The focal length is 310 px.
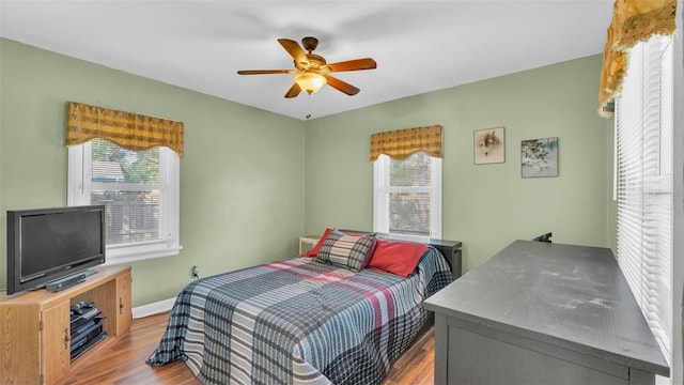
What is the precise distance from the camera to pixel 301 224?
188 inches

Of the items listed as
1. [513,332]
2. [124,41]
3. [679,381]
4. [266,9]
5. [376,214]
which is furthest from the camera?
[376,214]

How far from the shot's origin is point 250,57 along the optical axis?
264 centimetres

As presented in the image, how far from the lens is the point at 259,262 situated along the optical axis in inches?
165

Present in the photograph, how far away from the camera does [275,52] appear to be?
2.55 meters

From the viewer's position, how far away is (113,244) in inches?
117

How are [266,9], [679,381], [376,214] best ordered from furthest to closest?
1. [376,214]
2. [266,9]
3. [679,381]

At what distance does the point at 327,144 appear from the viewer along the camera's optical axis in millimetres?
4512

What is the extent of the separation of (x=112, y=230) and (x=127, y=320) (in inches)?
33.9

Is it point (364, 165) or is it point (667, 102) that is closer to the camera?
point (667, 102)

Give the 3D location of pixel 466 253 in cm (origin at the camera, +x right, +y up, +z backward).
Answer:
(132, -65, -324)

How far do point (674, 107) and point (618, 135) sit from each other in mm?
1521

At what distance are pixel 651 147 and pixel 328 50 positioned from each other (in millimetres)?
2118

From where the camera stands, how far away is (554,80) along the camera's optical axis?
275 cm

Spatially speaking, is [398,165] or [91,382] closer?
[91,382]

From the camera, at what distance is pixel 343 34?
226 cm

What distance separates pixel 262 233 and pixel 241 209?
1.58ft

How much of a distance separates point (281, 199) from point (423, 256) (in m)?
2.34

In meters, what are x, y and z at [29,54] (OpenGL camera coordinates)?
(-2.52, 1.12, -2.47)

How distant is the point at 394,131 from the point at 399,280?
1.93m

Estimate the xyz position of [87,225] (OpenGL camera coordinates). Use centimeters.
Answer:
(-212, -27, -255)

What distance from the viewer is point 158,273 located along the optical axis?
3.23m

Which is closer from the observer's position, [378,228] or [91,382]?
[91,382]
